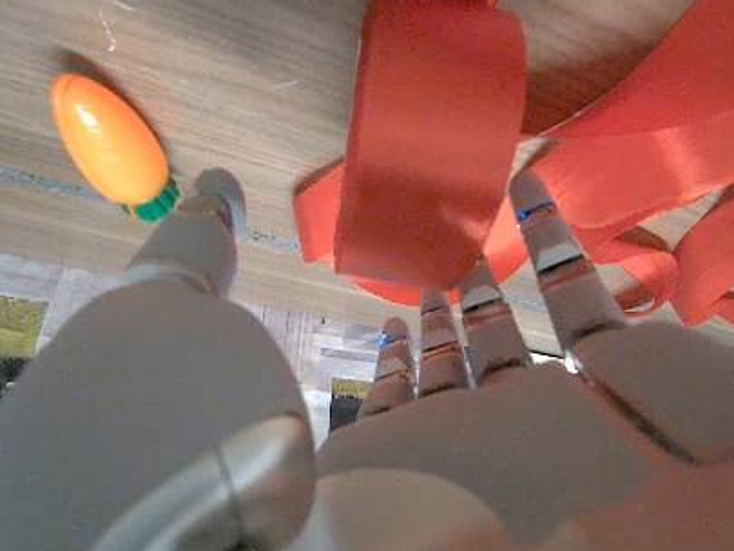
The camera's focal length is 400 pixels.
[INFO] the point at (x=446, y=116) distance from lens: 4in
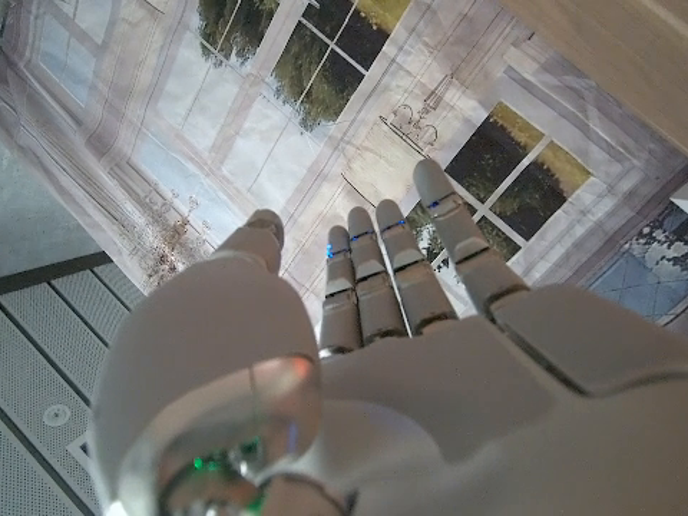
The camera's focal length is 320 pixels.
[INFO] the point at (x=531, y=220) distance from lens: 21in
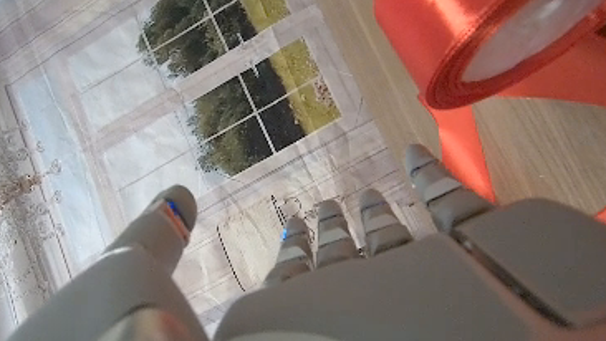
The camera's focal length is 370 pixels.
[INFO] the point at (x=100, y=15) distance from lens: 26in
